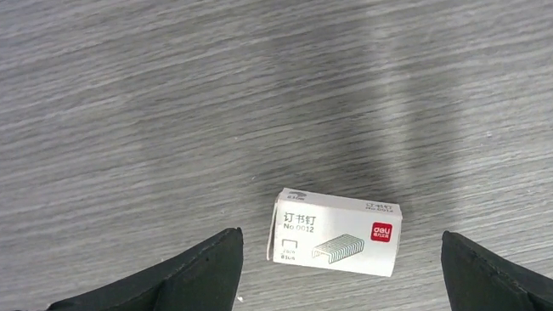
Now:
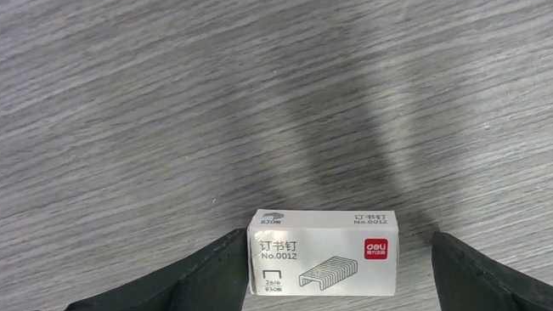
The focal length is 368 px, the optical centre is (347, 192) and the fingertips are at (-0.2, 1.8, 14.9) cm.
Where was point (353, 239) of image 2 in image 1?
[363, 221]
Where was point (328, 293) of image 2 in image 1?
[335, 267]
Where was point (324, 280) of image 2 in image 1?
[333, 254]
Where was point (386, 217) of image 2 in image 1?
[392, 208]
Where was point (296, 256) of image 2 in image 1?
[313, 229]
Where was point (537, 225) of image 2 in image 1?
[526, 224]
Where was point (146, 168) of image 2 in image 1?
[200, 144]
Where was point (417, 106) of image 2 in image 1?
[433, 112]
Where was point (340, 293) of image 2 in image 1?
[346, 268]
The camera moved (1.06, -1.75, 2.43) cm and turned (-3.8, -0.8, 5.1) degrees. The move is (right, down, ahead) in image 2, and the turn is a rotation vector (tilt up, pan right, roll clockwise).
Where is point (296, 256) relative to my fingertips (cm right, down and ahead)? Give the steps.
Match in image 1: (313, 229)
Lens distortion: small
With the camera's turn undone = (313, 229) rotated by (3.8, 0.8, -5.1) degrees = (321, 207)
Disparity in y = 207 - 256 = -49 px
Pixels from centre = 207 - 192 = 15 px
Depth = (focal length * move down - pixels from centre * move ahead) / disparity = (368 * (-1.75) - 15 * 2.43) / (-49) = (-644 - 36.45) / (-49) = -680.45 / (-49) = 13.9 cm
Right of the camera = (x - centre x) * depth / focal length = (296 - 347) * 13.9 / 368 = -1.9 cm
Down from the camera = (y - centre y) * depth / focal length = (256 - 192) * 13.9 / 368 = 2.4 cm
Offset = (right, down, depth) - fingertips = (-1.9, 2.4, 13.9) - (-0.2, 1.8, 14.9) = (-1.7, 0.6, -1.0) cm
Between the fingers? yes
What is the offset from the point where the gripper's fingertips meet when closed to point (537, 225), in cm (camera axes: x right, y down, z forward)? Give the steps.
Match in image 1: (526, 224)
Lens distortion: small
With the camera's turn undone = (526, 224) rotated by (3.8, 0.8, -5.1) degrees = (533, 183)
Disparity in y = 183 - 225 = -42 px
Pixels from centre = 183 - 192 = -9 px
Depth = (focal length * move down - pixels from centre * move ahead) / disparity = (368 * (-1.75) - (-9) * 2.43) / (-42) = (-644 - (-21.87)) / (-42) = -622.13 / (-42) = 14.8 cm
Right of the camera = (x - centre x) * depth / focal length = (537 - 347) * 14.8 / 368 = 7.6 cm
Down from the camera = (y - centre y) * depth / focal length = (225 - 192) * 14.8 / 368 = 1.3 cm
Offset = (right, down, depth) - fingertips = (7.6, 1.3, 14.8) - (-0.2, 1.8, 14.9) = (7.8, -0.5, -0.1) cm
Between the fingers? no
